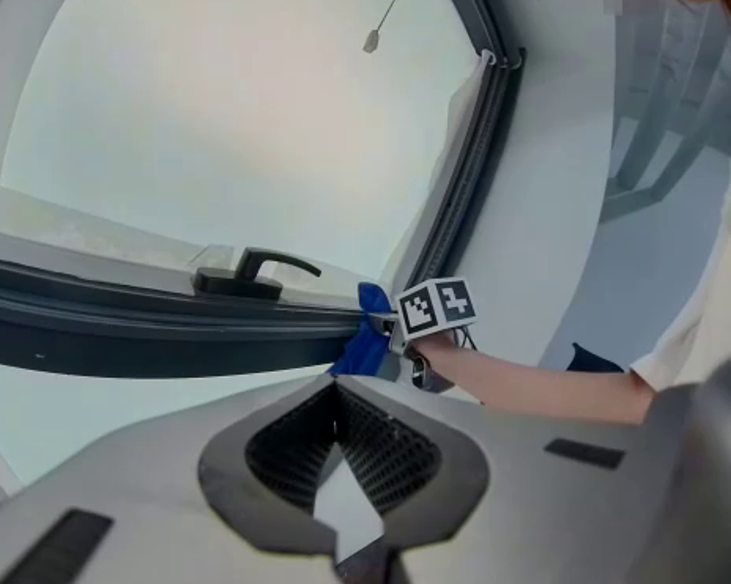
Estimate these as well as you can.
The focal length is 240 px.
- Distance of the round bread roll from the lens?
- I'd need a view that shows the round bread roll, and this one doesn't.
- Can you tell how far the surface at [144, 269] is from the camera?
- 192 mm.
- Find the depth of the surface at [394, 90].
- 315 mm.
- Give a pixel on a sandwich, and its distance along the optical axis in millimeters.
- I can't spot any sandwich.
